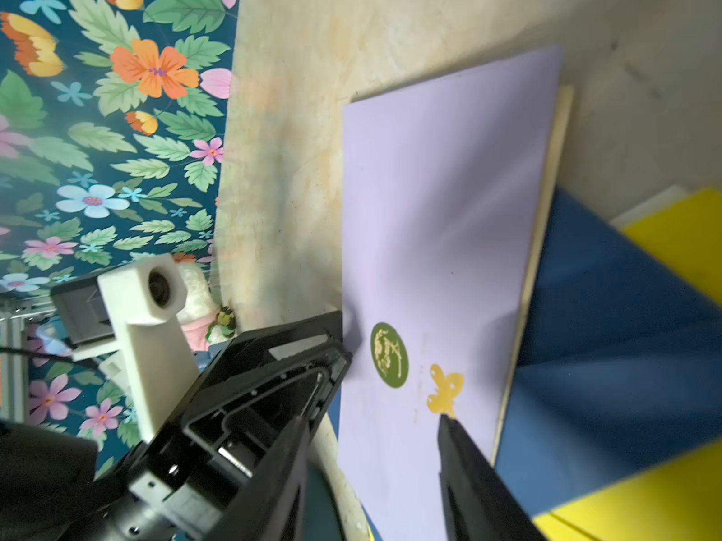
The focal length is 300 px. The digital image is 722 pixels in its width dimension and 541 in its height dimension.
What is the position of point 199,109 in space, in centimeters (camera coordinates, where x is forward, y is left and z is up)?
(42.8, 23.0, 21.4)

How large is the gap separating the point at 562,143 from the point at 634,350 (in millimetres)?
55

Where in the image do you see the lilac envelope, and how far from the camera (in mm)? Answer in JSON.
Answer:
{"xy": [441, 211], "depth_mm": 120}

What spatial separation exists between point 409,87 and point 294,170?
0.138 m

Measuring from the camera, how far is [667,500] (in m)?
0.077

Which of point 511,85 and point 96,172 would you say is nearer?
point 511,85

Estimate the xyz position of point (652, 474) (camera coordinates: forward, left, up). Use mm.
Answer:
(79, -75, -49)

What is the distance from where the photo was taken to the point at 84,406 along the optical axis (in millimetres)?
688

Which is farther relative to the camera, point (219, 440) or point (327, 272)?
point (327, 272)

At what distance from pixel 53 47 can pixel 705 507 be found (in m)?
0.539

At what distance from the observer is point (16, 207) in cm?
46.3

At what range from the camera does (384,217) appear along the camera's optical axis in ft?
0.492

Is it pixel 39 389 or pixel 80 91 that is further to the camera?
pixel 39 389

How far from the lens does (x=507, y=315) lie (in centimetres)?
10.6

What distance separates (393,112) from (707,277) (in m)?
0.115

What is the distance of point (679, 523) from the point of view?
0.247 ft

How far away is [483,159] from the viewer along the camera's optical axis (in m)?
0.102

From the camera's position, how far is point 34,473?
0.139 metres
